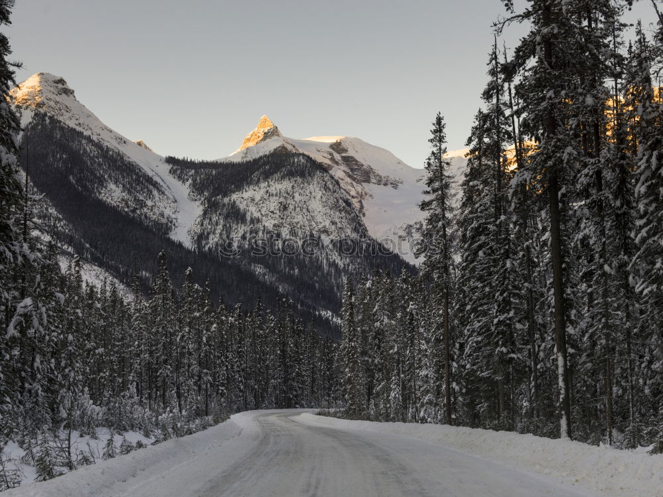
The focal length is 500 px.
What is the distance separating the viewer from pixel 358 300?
211 feet

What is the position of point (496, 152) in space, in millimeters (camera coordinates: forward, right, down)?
(25787, 8467, -4914)

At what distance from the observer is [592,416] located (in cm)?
3196

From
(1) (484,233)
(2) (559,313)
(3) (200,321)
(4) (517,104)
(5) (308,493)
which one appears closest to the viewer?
(5) (308,493)

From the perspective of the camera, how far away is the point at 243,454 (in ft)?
51.2

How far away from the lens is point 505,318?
967 inches

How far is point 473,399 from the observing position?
102 feet

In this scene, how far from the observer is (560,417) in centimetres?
1561

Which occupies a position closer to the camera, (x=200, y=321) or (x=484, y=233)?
(x=484, y=233)

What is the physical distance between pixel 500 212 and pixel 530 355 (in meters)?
8.55

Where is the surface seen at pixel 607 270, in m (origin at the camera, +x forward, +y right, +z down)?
(19.87, 10.94, 0.87)

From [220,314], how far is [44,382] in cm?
4940

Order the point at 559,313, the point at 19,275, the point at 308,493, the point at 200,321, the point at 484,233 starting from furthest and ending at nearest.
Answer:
the point at 200,321 > the point at 484,233 > the point at 19,275 > the point at 559,313 > the point at 308,493

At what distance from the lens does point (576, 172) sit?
16.5 metres

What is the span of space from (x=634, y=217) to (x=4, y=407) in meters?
24.6

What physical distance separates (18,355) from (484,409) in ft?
85.2

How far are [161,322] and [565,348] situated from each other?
50434mm

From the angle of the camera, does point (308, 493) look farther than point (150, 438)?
No

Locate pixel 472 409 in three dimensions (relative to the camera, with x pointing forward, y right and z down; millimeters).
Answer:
(32630, 9202, 10501)

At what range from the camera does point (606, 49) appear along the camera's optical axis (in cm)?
1771

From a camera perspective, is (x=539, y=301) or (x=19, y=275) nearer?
(x=19, y=275)

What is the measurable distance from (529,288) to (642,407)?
342 inches

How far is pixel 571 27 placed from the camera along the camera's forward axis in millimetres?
16584
